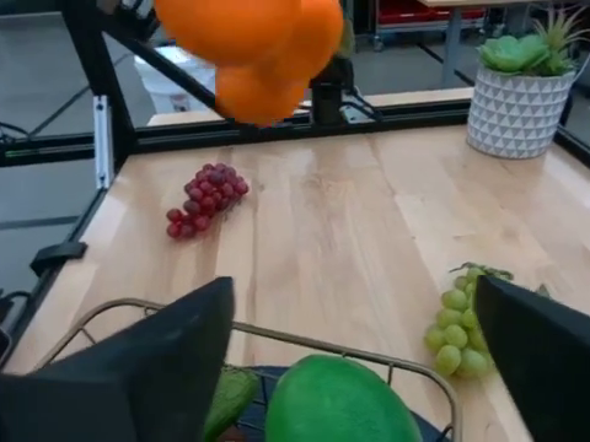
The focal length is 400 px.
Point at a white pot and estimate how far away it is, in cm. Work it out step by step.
Location: (516, 108)
Edges: (517, 157), (522, 76)
Size in pixels = √((522 − 517)² + (157 − 76)²) = 81 px
Actual size ≈ 12.0 cm
Depth = focal length × actual size / size in pixels = 400 × 12.0 / 81 = 59.3 cm
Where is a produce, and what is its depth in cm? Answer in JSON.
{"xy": [336, 404], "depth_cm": 17.3}
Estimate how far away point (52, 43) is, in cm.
454.9
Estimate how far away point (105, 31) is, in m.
0.574
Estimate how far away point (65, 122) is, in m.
2.891
